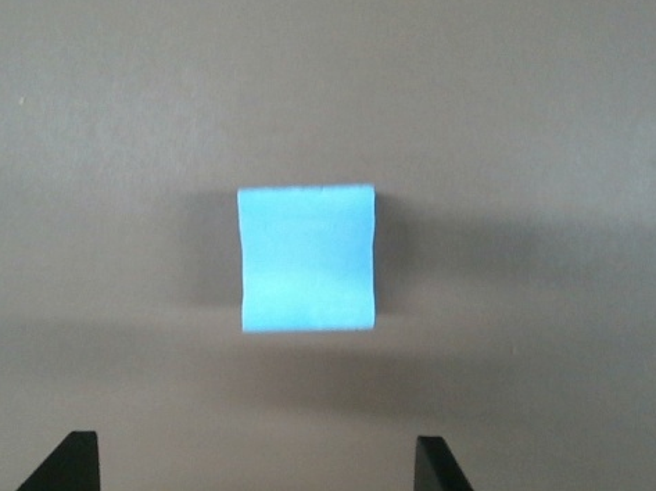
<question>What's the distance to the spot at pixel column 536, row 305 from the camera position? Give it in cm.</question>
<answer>Approximately 29.1 cm.</answer>
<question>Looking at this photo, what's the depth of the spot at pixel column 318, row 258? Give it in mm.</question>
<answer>Approximately 229 mm.</answer>
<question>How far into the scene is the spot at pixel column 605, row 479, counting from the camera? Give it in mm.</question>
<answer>Approximately 302 mm.</answer>
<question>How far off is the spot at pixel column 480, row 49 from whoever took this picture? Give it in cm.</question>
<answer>Approximately 27.8 cm.</answer>
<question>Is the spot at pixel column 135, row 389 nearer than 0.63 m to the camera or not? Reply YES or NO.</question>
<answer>YES.</answer>
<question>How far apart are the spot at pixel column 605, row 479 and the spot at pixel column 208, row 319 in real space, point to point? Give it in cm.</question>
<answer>Approximately 23.6 cm.</answer>
